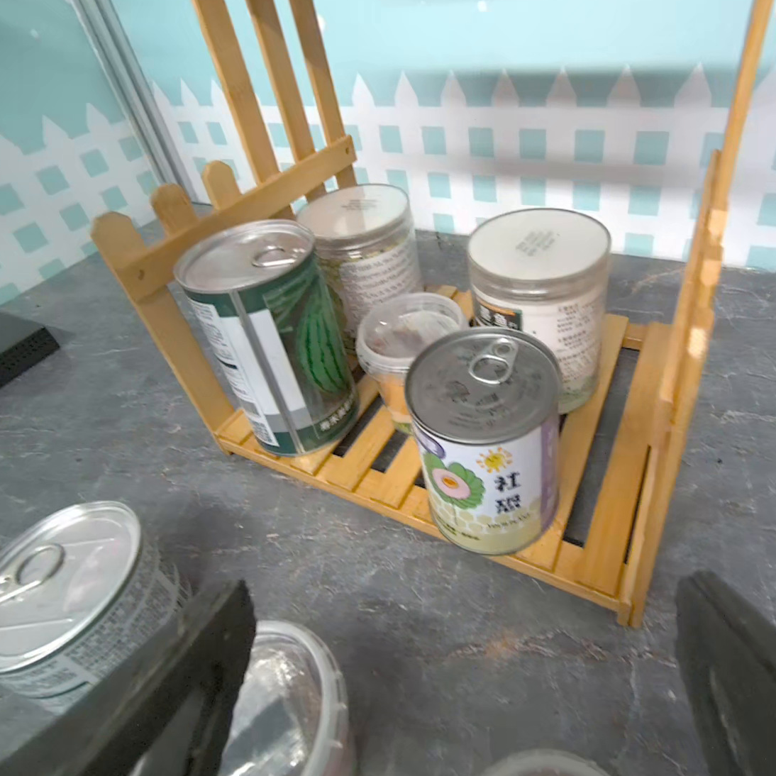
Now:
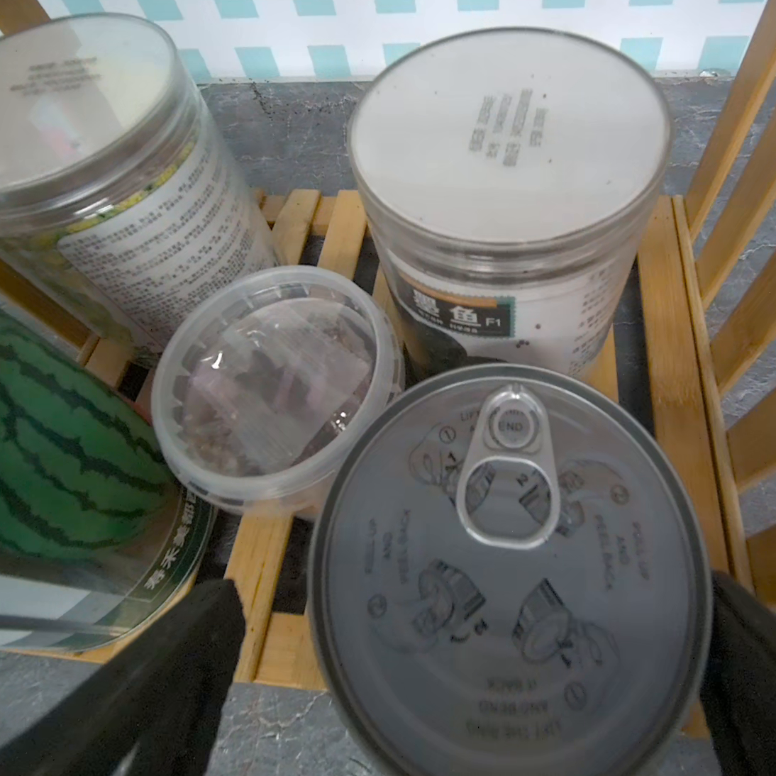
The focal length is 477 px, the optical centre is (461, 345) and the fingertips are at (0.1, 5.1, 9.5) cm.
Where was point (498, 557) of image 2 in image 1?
[479, 383]
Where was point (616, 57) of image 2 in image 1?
[598, 225]
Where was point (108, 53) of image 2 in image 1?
[381, 198]
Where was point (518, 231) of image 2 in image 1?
[523, 277]
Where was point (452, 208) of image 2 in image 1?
[501, 266]
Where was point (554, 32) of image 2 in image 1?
[574, 211]
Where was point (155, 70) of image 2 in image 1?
[398, 207]
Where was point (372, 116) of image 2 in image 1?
[481, 233]
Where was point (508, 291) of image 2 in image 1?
[519, 306]
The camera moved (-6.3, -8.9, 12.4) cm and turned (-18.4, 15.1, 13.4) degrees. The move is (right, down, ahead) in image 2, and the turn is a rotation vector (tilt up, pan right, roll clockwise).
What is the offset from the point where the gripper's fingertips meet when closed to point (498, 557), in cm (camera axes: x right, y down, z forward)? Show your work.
Match in image 1: (479, 383)
Lens distortion: small
Corrected for the turn = (479, 383) rotated by (18.4, -15.1, -13.4) degrees = (340, 237)
Shift in y = 237 - 557 = -320 px
Pixels from centre = 237 - 345 = -108 px
Depth = (focal length * move down - pixels from centre * move ahead) / shift = (477 * (-8.9) - (-108) * 12.4) / (-320) = (-4245.3 - (-1339.2)) / (-320) = -2906.1 / (-320) = 9.1 cm
Right of the camera ≈ 0.7 cm
Down from the camera ≈ 3.8 cm
Offset = (right, down, depth) - fingertips = (0.7, 3.8, 9.1) - (0.1, 5.1, 9.5) = (0.6, -1.3, -0.4) cm
Is that point where the fingertips would close? maybe
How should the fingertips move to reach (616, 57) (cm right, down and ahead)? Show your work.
Match in image 1: (598, 225)
Lens distortion: small
Corrected for the turn = (598, 225) rotated by (18.4, -15.1, -13.4) degrees = (425, 31)
Shift in x = 425 - 616 = -191 px
Pixels from centre = 425 - 461 = -36 px
Depth = (focal length * move right - pixels from centre * move ahead) / shift = (477 * (-6.3) - (-36) * 12.4) / (-191) = (-3005.1 - (-446.4)) / (-191) = -2558.7 / (-191) = 13.4 cm
Right of the camera ≈ 4.3 cm
Down from the camera ≈ -7.5 cm
Offset = (right, down, depth) - fingertips = (4.3, -7.5, 13.4) - (0.1, 5.1, 9.5) = (4.2, -12.6, 3.9) cm
Is that point where the fingertips would close? no
